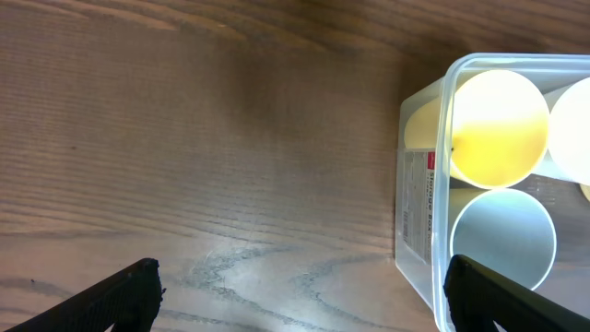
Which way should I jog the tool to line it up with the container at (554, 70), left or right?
right
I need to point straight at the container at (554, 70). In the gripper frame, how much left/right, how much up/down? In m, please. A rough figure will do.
right: 0.17 m / up: 0.04 m
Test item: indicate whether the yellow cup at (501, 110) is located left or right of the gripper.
right
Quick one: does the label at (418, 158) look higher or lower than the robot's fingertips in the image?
higher
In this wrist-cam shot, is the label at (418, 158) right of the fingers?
yes
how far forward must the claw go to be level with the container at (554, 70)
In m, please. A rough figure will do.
~0.13 m
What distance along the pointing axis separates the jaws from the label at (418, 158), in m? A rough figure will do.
~0.13 m
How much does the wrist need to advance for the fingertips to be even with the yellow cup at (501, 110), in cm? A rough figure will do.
~15 cm
